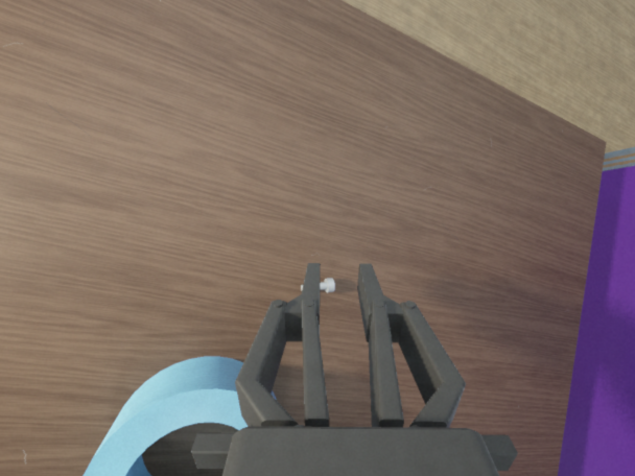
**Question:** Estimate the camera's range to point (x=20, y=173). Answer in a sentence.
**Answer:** The camera is 7.2 inches from point (x=20, y=173).

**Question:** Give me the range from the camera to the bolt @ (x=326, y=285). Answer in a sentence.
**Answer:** I'd say 9.2 inches.

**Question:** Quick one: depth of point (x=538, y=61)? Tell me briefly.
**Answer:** 55.0 inches or so.

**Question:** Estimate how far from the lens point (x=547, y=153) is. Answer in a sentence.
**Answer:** It's about 12.6 inches away.

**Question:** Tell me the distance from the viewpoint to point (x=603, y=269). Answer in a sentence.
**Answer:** Point (x=603, y=269) sits about 16.5 inches away.

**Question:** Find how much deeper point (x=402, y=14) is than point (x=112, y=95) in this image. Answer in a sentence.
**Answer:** The gap is 38.0 inches.

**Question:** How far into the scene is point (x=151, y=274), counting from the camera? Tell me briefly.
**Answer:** 8.0 inches or so.

